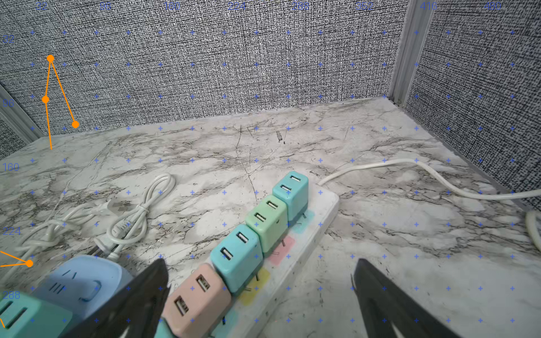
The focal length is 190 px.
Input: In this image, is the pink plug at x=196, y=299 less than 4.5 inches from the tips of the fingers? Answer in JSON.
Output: {"value": true}
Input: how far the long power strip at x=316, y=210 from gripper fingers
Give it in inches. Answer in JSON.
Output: {"value_in": 6.1}
